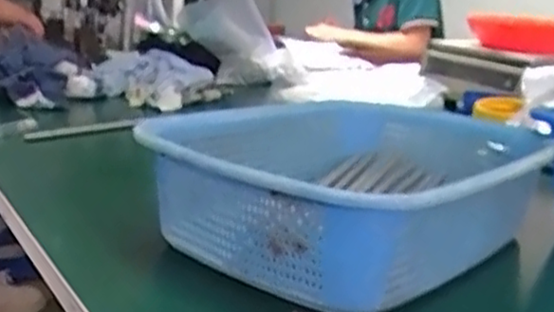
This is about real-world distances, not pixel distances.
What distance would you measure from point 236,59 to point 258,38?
5.2 cm

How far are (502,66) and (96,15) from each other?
2.561 ft

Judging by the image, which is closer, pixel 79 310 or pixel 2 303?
pixel 79 310

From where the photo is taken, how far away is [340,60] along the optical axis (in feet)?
4.055

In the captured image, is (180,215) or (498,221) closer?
(180,215)

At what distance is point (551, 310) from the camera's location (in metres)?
0.620

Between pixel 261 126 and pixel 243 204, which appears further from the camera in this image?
pixel 261 126

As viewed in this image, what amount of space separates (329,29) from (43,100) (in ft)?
2.572

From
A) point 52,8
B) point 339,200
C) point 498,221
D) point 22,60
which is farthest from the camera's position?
point 52,8

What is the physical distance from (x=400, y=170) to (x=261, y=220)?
280 mm

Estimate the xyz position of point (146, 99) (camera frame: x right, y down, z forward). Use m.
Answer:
(-0.183, -0.080, 1.007)

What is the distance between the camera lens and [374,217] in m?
0.410

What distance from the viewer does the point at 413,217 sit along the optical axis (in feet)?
1.360

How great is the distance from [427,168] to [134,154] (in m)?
0.615

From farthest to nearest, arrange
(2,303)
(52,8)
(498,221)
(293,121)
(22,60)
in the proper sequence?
(2,303), (52,8), (22,60), (293,121), (498,221)

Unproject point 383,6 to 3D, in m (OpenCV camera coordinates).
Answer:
(0.230, -0.323, 1.549)

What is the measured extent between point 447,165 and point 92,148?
2.473ft

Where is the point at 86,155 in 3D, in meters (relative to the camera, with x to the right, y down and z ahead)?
(-0.329, -0.002, 1.244)

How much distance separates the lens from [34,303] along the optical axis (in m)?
1.802

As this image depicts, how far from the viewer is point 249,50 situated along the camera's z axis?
3.962 ft

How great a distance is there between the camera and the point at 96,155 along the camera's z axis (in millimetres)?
1247

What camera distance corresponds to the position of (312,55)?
1.266 meters

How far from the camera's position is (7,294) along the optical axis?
1813 millimetres
